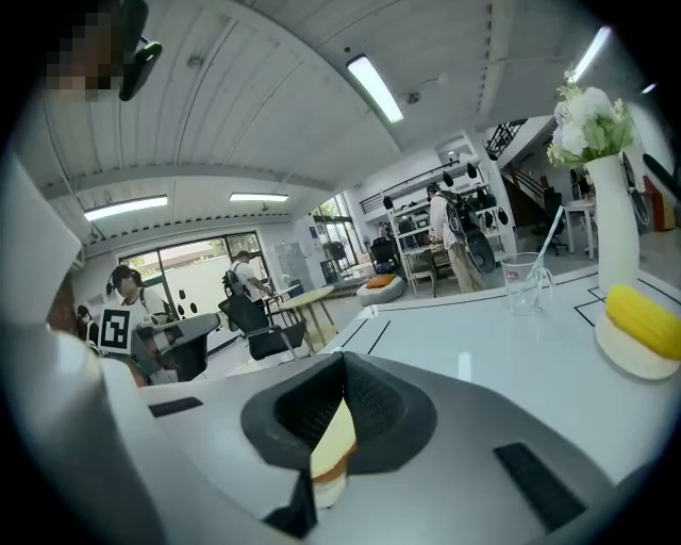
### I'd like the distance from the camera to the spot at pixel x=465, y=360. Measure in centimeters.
Roughly 19.9 cm

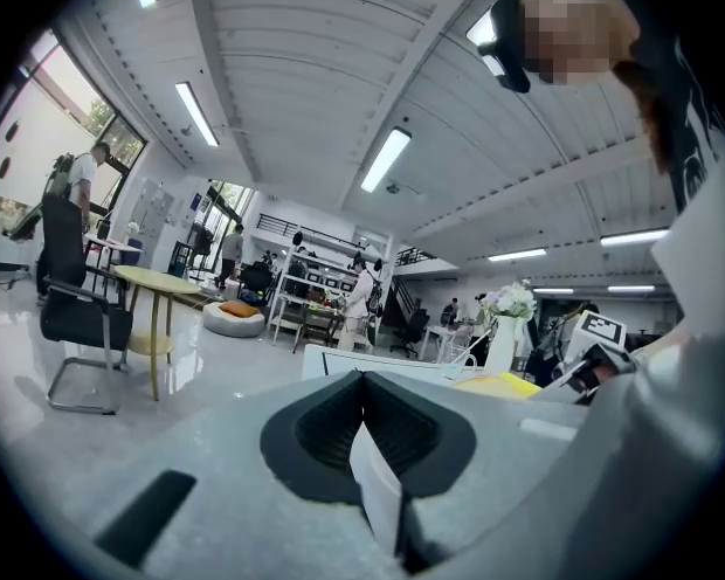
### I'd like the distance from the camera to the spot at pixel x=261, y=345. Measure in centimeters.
Roughly 220.4 cm

